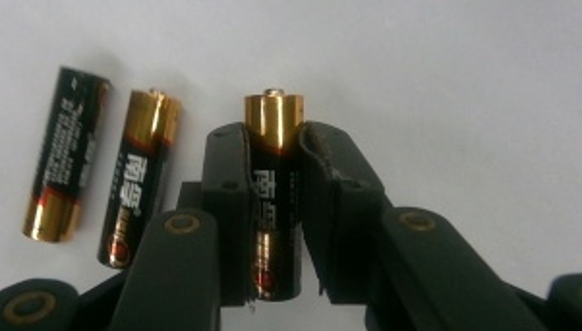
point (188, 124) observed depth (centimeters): 12.1
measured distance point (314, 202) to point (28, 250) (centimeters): 9.8
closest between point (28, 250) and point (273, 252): point (273, 252)
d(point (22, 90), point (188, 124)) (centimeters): 5.4
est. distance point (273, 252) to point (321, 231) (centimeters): 1.6
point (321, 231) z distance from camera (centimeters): 8.0
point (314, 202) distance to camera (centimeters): 8.4
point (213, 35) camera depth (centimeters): 12.0
